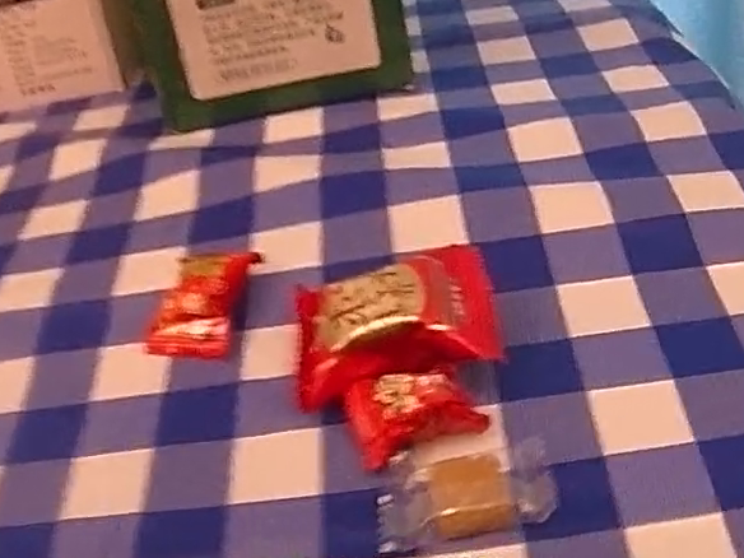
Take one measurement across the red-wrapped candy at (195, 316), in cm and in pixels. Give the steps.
Physical size ≈ 3.9 cm
Edge pixels: (183, 355), (217, 254)
Apparent size = √((217 - 183)² + (355 - 254)²) = 107 px
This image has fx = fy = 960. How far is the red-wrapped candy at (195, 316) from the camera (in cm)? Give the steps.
Distance = focal length × physical size / apparent size = 960 × 3.9 / 107 = 35.0 cm
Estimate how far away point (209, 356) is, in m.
0.331
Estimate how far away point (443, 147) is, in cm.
40.7
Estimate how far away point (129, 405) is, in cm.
31.9
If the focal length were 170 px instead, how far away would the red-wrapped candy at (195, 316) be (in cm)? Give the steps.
Distance = focal length × physical size / apparent size = 170 × 3.9 / 107 = 6.2 cm
